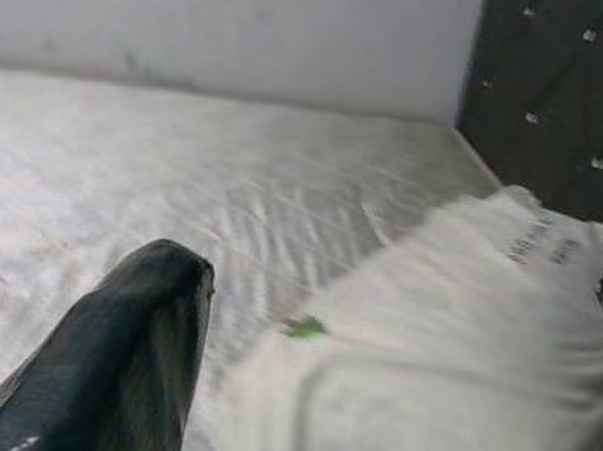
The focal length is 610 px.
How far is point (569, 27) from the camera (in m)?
1.065
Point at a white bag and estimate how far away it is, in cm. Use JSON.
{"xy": [410, 430], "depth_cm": 46.7}
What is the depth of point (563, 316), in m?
0.596
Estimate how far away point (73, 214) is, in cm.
89.4
